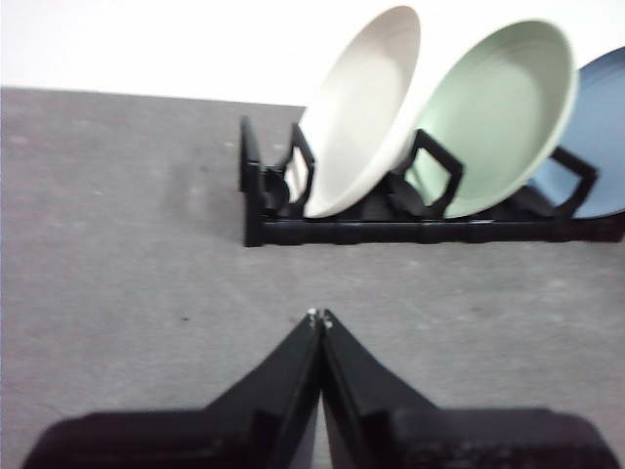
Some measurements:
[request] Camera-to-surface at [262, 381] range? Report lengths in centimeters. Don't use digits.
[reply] Nine centimetres
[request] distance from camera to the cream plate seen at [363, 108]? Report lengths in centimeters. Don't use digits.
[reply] Forty-two centimetres
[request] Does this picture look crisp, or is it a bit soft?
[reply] a bit soft and blurry
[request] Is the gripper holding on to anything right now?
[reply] no, nothing
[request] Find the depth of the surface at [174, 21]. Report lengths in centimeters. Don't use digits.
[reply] Sixty-five centimetres
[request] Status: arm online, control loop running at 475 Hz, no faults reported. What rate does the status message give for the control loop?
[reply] 475 Hz
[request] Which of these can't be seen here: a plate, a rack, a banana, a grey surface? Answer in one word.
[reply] banana
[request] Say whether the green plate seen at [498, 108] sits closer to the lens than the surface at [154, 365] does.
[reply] No
